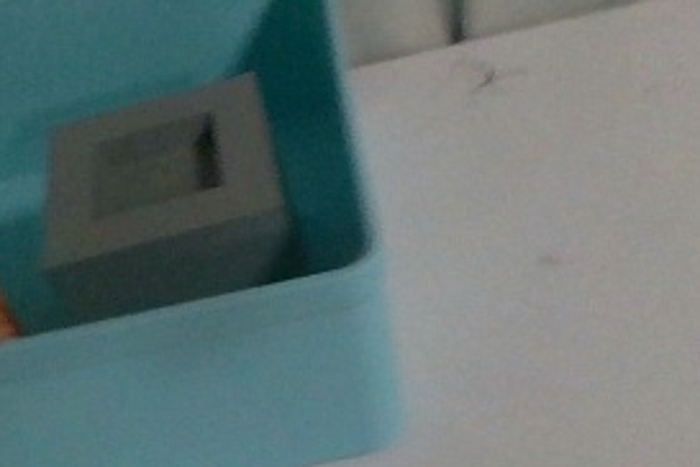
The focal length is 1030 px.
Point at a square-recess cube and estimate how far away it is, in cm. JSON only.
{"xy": [165, 211], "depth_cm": 37.4}
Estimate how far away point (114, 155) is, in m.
0.405
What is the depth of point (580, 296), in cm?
41.8
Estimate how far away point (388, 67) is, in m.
0.546
